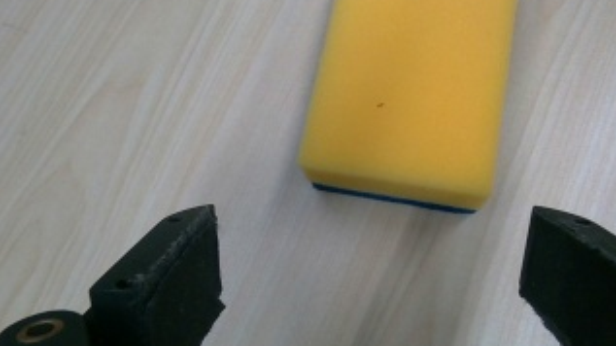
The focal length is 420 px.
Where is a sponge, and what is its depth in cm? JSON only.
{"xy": [414, 82], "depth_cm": 15.3}
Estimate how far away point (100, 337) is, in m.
0.066
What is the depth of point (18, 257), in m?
0.199
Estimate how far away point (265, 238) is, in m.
0.184
